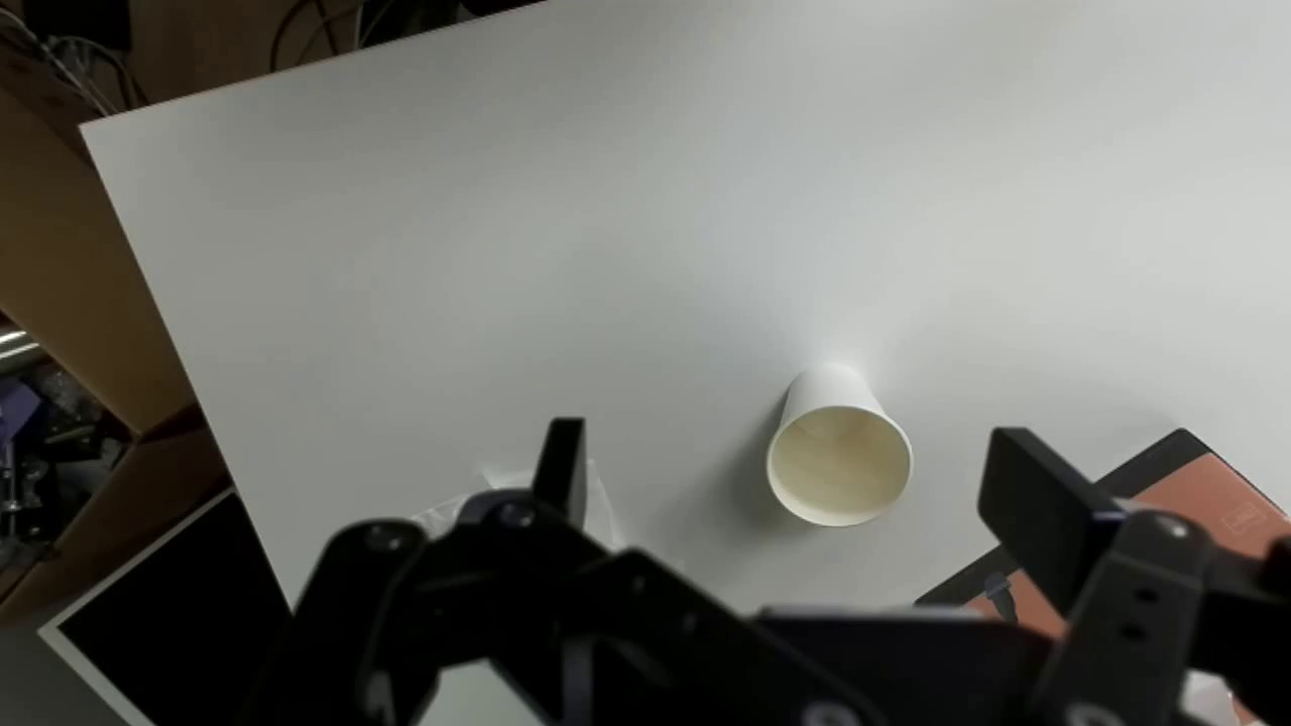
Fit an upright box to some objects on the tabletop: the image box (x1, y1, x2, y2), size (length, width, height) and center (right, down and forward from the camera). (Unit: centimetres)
- white paper cup: [767, 364, 913, 526]; [8.8, 8.4, 9.9]; [13.3, 4.6, 51.5] cm

